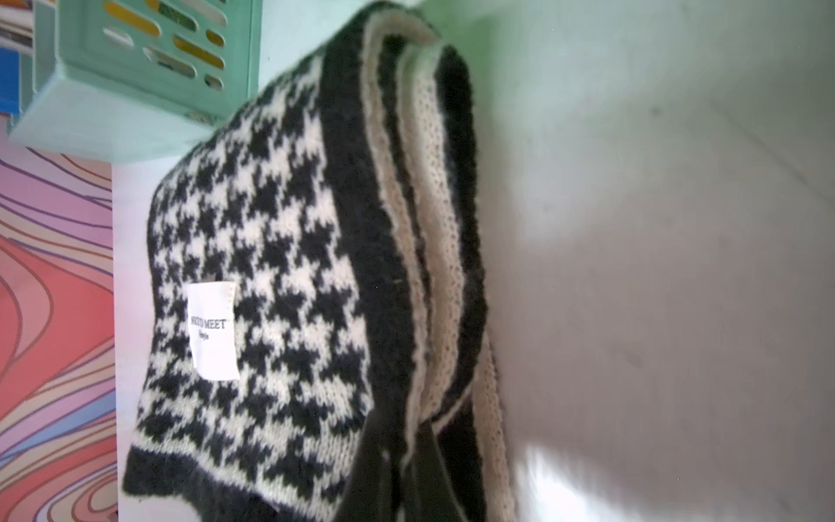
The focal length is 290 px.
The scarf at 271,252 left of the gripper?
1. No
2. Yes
2. Yes
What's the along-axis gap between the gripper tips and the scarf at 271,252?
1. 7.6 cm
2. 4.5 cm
2. 4.5 cm
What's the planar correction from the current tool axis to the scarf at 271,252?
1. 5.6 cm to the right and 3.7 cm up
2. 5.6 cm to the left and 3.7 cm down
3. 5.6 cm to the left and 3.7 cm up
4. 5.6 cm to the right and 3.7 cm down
3. 5.6 cm to the left and 3.7 cm up
